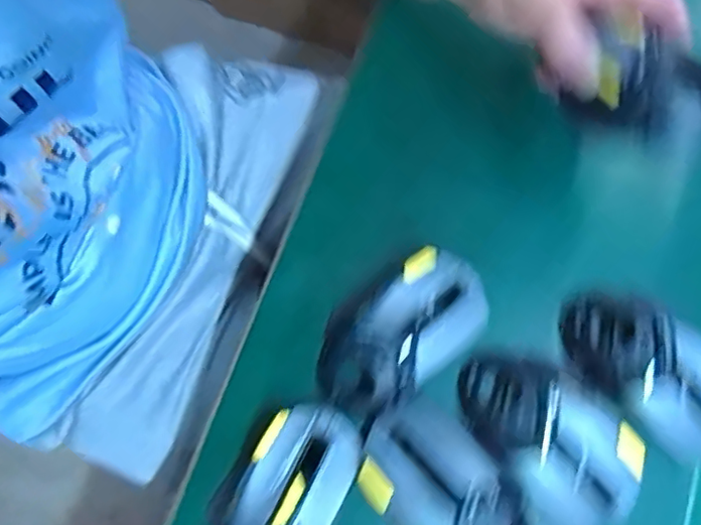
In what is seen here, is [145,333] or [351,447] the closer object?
[351,447]

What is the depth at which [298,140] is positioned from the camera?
0.56 m

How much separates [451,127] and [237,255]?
8.82 inches

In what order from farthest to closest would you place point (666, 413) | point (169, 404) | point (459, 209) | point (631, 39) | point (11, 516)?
point (11, 516) > point (169, 404) > point (459, 209) > point (666, 413) > point (631, 39)

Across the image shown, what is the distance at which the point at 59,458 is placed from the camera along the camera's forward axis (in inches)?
42.84

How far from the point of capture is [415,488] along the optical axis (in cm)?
34.5

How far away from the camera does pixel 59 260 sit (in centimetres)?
35.3

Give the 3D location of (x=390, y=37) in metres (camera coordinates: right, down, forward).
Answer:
(0.030, -0.168, 0.427)

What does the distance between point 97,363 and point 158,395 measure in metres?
0.06

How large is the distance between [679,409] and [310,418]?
8.62 inches

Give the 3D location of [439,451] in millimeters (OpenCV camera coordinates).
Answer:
(53, 111, 346)

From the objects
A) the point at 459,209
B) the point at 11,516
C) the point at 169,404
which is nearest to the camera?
the point at 459,209

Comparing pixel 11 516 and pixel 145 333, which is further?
pixel 11 516

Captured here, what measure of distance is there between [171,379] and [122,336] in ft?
0.18

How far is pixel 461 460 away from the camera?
1.129 feet

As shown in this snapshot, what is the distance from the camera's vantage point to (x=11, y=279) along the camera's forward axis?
329 mm

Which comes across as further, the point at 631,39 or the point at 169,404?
the point at 169,404

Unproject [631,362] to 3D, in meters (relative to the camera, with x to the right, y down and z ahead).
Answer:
(0.169, 0.060, 0.348)

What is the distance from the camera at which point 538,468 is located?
0.34 meters

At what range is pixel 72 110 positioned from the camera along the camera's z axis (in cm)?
37.5

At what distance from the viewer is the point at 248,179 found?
1.757ft

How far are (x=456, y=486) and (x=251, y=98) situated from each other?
15.17 inches

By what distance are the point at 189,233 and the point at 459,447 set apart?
0.28m
